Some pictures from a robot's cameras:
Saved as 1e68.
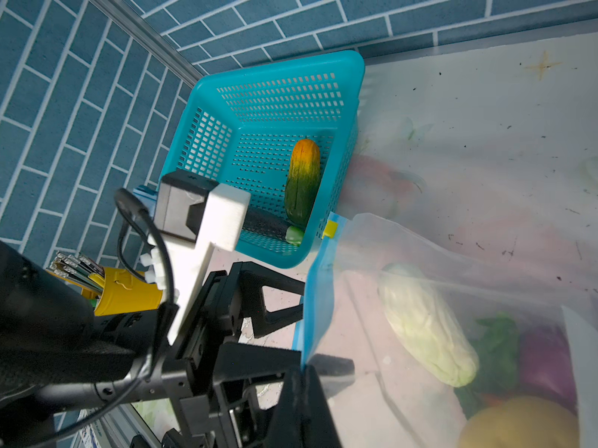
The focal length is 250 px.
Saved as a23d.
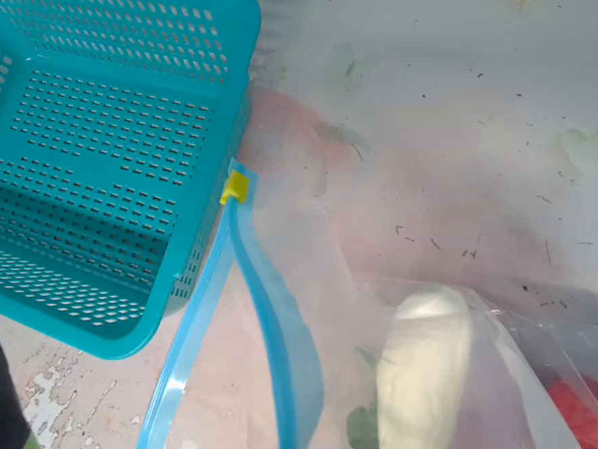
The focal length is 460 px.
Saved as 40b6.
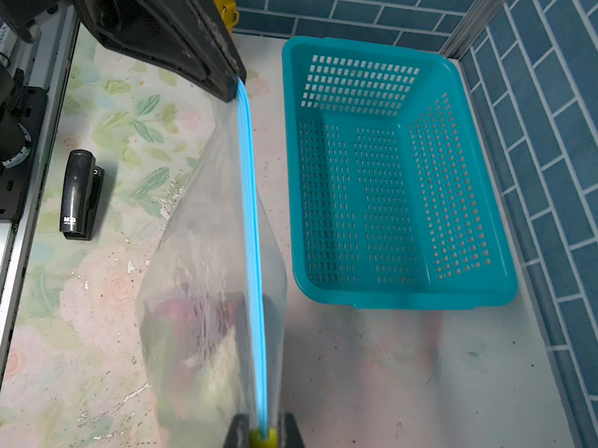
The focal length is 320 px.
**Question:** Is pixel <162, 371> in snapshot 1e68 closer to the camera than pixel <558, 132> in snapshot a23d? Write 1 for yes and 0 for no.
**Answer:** 1

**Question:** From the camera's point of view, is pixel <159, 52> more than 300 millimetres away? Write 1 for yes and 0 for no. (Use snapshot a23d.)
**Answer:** 1

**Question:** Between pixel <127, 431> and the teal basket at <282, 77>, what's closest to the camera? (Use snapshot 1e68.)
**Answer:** teal basket at <282, 77>

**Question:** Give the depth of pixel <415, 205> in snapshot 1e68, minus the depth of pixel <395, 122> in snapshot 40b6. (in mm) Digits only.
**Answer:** -263

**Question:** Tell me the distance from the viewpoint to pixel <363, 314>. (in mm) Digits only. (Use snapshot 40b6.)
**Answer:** 455

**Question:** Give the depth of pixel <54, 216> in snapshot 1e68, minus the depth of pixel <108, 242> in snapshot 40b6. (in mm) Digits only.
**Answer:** 105

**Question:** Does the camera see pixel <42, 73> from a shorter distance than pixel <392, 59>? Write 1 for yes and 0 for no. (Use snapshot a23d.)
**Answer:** 0

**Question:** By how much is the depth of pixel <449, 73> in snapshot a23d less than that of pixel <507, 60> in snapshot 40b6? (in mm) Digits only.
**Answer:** 245

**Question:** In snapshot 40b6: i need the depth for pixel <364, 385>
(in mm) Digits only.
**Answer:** 419

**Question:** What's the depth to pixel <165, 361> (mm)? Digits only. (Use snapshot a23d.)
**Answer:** 384

